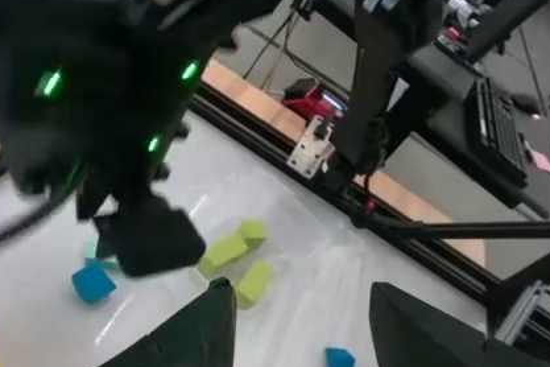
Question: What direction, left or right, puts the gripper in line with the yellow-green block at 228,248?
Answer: Left, I think.

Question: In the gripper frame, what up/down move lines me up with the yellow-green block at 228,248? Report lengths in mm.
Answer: Move the gripper 159mm down.

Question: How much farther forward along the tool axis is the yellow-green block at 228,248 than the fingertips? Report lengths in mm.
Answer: The yellow-green block at 228,248 is 403mm ahead.

